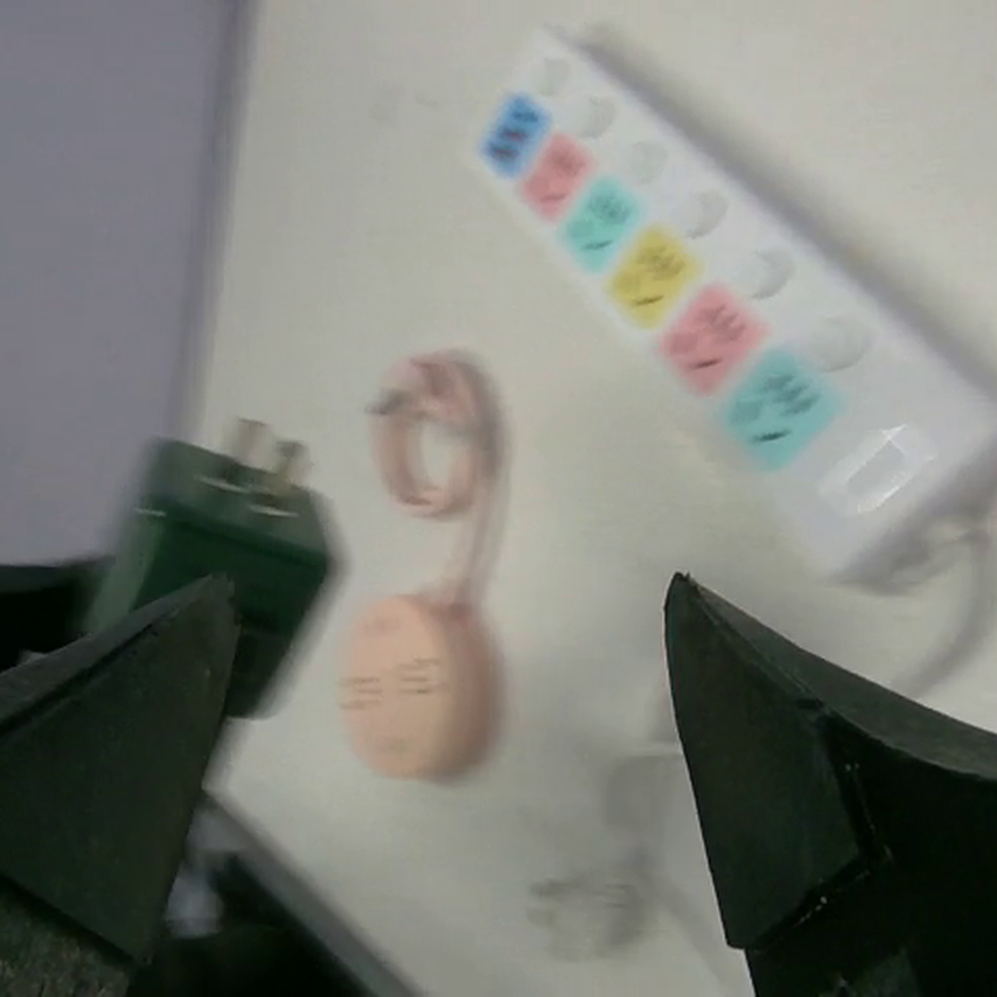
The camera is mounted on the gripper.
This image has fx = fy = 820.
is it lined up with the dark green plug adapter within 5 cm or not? No
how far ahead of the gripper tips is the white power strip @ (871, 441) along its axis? Ignoring sideways offset, the white power strip is ahead of the fingertips along the tool axis by 10.3 cm.
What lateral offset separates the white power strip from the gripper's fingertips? The off-center distance of the white power strip from the gripper centerline is 13.4 cm right.
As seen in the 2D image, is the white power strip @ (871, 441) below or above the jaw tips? In the 2D image, the white power strip @ (871, 441) is above the jaw tips.
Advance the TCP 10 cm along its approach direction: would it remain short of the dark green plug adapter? No
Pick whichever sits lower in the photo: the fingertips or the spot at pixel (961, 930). The spot at pixel (961, 930) is lower in the photo.
